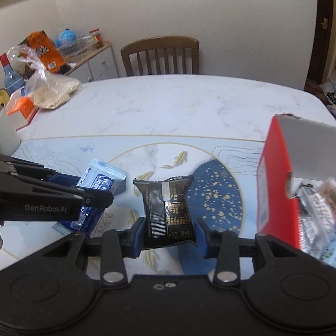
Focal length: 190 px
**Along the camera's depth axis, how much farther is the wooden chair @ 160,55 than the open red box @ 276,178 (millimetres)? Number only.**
781

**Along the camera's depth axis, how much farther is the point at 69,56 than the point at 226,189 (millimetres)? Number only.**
505

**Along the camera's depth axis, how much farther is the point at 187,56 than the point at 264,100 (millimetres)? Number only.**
561

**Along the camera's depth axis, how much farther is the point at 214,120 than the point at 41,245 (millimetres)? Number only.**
145

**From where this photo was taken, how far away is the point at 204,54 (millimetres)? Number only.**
930

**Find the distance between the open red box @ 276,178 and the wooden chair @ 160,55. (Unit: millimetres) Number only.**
1020

